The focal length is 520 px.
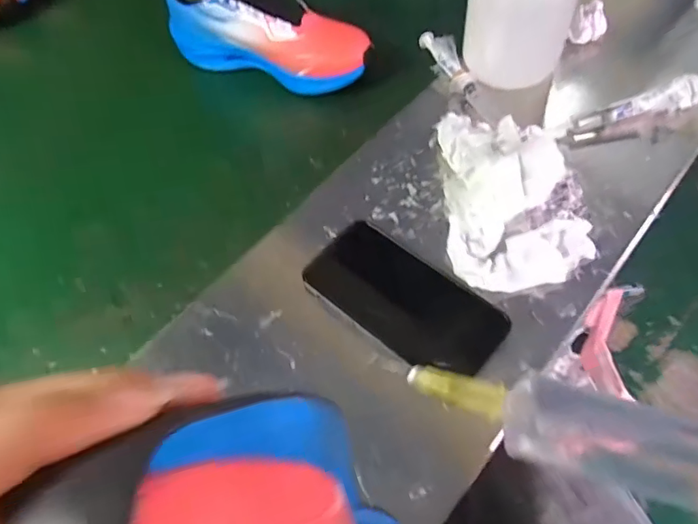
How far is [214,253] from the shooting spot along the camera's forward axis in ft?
1.511

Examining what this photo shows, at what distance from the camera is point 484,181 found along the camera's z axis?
1.318 feet

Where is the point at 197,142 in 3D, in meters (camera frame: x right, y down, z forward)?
(-0.169, -0.134, 0.580)

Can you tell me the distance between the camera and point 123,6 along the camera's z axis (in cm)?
74.9

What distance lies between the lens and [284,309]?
38.9 cm

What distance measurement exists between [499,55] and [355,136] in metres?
0.154

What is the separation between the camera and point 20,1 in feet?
2.260

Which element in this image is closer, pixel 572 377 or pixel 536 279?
pixel 536 279

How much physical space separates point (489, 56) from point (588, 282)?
9.18 inches

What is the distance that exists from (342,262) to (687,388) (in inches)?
39.73

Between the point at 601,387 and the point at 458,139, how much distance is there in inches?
24.54

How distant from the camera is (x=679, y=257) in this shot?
131.4 cm

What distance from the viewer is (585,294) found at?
1.244 feet

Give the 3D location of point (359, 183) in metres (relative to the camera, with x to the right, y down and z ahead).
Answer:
(0.009, -0.069, 0.454)

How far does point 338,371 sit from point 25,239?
34.7 centimetres

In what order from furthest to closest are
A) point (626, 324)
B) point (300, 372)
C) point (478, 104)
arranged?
point (626, 324) → point (478, 104) → point (300, 372)

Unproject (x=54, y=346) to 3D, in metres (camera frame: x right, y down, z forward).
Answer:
(-0.242, 0.070, 0.426)

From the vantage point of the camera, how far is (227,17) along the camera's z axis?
1.777 feet

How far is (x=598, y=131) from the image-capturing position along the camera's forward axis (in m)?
0.469

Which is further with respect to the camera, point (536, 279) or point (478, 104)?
point (478, 104)

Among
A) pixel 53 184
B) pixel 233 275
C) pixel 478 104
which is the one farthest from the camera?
pixel 53 184

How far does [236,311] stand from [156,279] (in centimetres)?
10.2

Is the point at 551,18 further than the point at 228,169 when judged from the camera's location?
No
